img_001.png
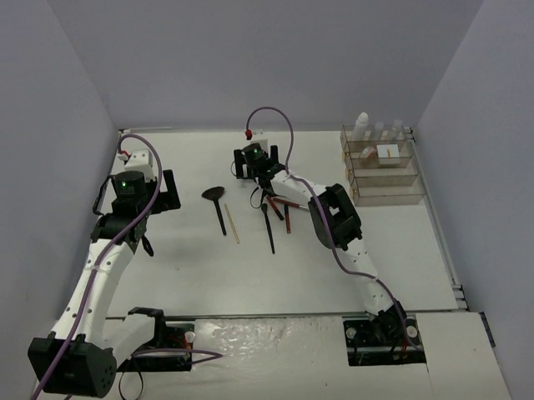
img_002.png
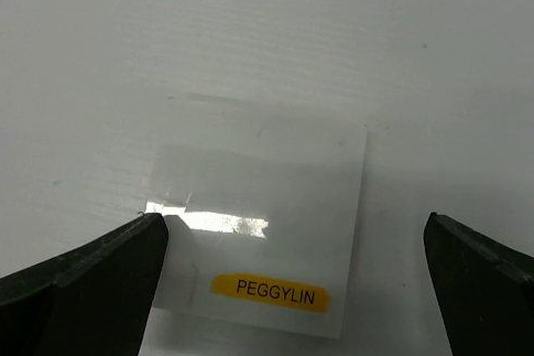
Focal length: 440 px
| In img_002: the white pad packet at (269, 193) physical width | 77 mm |
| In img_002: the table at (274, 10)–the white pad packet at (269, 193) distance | 74 mm |
